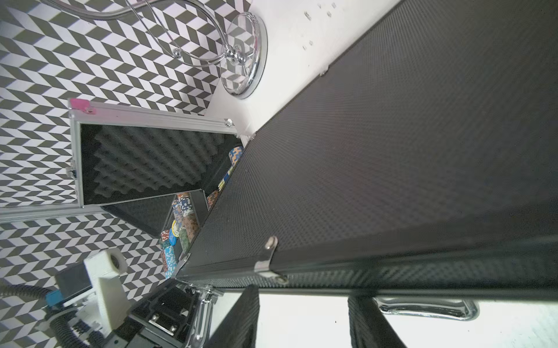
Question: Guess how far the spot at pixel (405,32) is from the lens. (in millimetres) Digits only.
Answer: 149

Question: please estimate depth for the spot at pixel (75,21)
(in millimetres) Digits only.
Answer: 336

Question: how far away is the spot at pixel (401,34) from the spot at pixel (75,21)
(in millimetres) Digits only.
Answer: 507

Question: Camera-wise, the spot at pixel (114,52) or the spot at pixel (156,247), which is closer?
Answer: spot at pixel (114,52)

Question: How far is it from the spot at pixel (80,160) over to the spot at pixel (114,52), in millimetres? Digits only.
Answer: 274

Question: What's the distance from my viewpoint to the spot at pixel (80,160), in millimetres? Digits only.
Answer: 247

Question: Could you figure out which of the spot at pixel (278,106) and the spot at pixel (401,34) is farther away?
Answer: spot at pixel (278,106)

